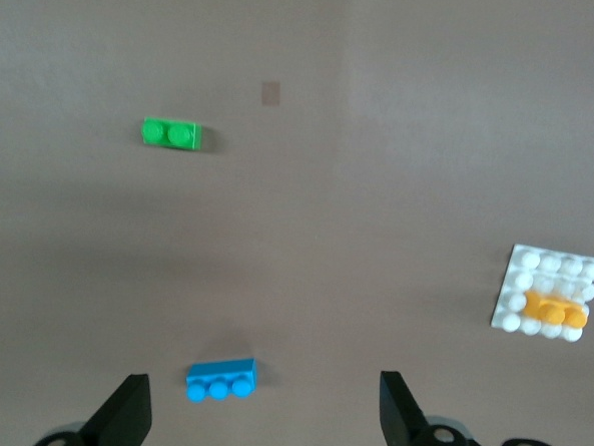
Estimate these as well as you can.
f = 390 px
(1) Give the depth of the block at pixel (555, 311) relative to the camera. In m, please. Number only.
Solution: 0.534
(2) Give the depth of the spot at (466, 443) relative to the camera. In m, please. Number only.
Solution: 0.097
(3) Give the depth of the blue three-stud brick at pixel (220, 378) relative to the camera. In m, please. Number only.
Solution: 0.539
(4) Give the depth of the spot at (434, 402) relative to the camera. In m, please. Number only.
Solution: 0.600
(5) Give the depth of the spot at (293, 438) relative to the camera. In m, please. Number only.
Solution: 0.606
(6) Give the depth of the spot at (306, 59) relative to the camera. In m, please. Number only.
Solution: 0.504
